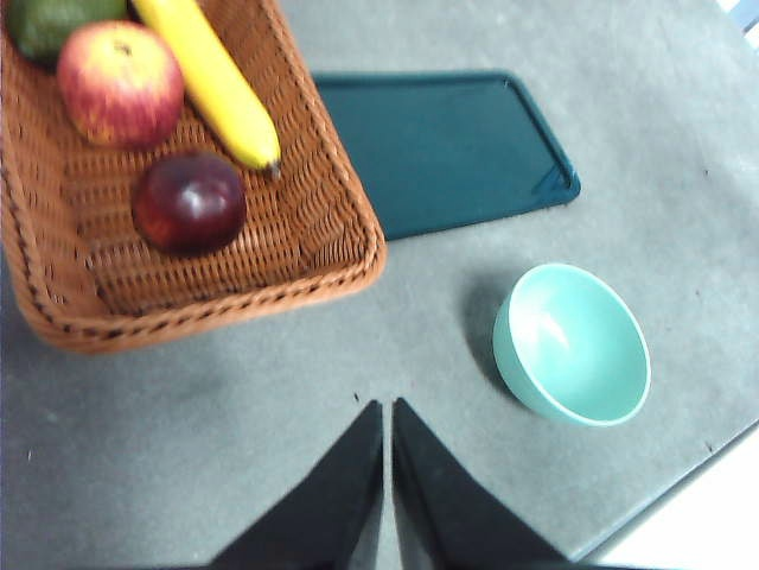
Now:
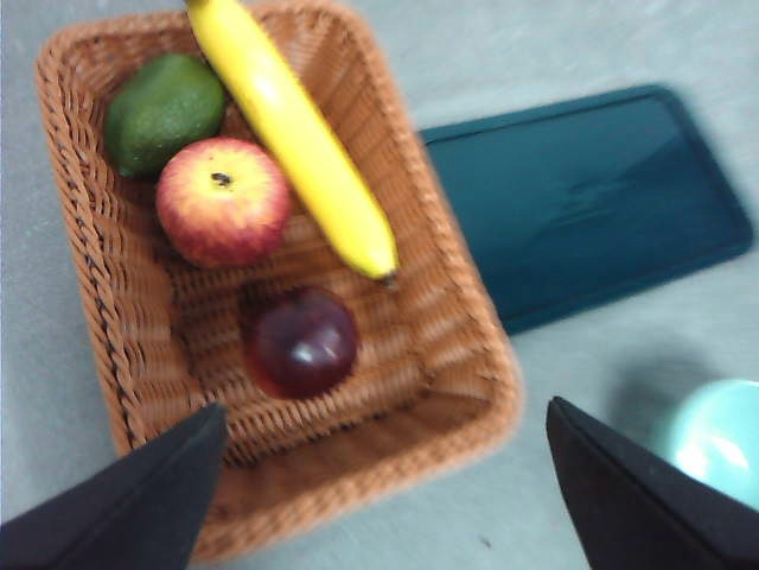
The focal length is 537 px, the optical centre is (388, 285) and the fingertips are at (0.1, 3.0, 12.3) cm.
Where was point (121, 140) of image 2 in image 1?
[25, 17]
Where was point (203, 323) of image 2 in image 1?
[94, 195]
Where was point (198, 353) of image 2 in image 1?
[87, 219]
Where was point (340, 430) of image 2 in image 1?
[227, 293]
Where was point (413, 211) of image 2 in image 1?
[298, 115]
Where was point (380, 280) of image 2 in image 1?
[265, 169]
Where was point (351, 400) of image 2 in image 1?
[238, 271]
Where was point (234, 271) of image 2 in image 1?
[127, 156]
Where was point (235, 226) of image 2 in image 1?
[133, 87]
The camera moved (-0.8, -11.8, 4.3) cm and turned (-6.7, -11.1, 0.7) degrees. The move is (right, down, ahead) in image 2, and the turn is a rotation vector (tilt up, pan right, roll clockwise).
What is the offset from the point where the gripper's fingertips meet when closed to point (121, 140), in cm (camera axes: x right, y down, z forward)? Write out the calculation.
Same point in image 1: (25, 17)
Lens distortion: small
Corrected for the turn = (25, 17) rotated by (6.7, 11.1, -0.7) degrees = (140, -29)
Shift in y = -29 - 140 = -169 px
Pixels from centre = -29 - 285 = -314 px
Depth = (focal length × move down - pixels from centre × move ahead) / shift = (537 × (-11.8) - (-314) × 4.3) / (-169) = (-6336.6 - (-1350.2)) / (-169) = -4986.4 / (-169) = 29.5 cm
Right of the camera ≈ -14.5 cm
Down from the camera ≈ -7.9 cm
From the fingertips = (right, down, depth) - fingertips = (-14.5, -7.9, 29.5) - (0.1, 3.0, 12.3) = (-14.6, -10.9, 17.2) cm
Would closing now pinch that exact spot? no
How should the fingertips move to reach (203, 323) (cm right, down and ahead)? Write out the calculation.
Same point in image 1: (94, 195)
Lens distortion: small
Corrected for the turn = (94, 195) rotated by (6.7, 11.1, -0.7) degrees = (211, 142)
Shift in y = 142 - 323 = -181 px
Pixels from centre = 142 - 285 = -143 px
Depth = (focal length × move down - pixels from centre × move ahead) / shift = (537 × (-11.8) - (-143) × 4.3) / (-181) = (-6336.6 - (-614.9)) / (-181) = -5721.7 / (-181) = 31.6 cm
Right of the camera = (x - centre x) × depth / focal length = (203 - 388) × 31.6 / 537 = -10.9 cm
Down from the camera = (y - centre y) × depth / focal length = (323 - 285) × 31.6 / 537 = 2.2 cm
From the fingertips = (right, down, depth) - fingertips = (-10.9, 2.2, 31.6) - (0.1, 3.0, 12.3) = (-11.0, -0.8, 19.3) cm
Would closing now pinch that exact spot? no
